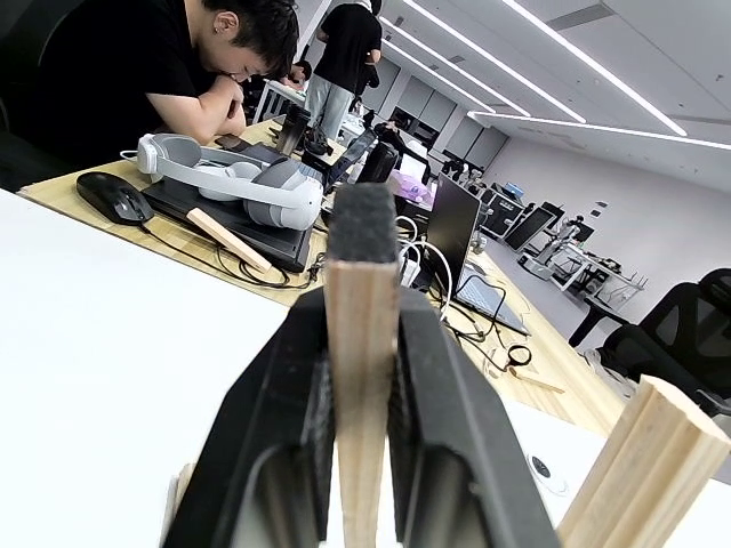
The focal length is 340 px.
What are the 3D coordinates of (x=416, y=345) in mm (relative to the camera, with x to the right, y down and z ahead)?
(10, 12, 66)

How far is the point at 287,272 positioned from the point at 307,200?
0.428 feet

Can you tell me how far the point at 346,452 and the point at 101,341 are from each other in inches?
12.95

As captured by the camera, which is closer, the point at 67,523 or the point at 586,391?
the point at 67,523

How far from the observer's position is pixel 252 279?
1.693ft

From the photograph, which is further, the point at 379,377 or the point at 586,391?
the point at 586,391

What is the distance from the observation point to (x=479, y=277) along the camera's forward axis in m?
1.158

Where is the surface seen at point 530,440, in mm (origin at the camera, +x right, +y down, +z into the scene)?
(246, 233, 510)

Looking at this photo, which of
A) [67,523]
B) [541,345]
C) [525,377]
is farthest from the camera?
[541,345]

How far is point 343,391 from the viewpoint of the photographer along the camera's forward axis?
7.1cm

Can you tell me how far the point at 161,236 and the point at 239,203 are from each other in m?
0.174

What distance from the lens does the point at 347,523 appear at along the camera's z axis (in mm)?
99

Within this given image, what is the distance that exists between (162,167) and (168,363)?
14.46 inches

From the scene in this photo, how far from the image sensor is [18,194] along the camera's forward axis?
0.424 metres

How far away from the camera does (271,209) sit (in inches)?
22.78

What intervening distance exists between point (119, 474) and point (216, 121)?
0.912m

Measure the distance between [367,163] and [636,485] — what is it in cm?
112.1

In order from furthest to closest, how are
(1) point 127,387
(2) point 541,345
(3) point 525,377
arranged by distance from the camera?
(2) point 541,345
(3) point 525,377
(1) point 127,387

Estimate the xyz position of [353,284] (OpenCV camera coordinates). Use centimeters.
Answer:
(-0.2, 0.0, 5.8)

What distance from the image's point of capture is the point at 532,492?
4.8cm

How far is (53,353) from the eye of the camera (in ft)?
0.930

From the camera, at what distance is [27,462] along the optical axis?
0.216 meters
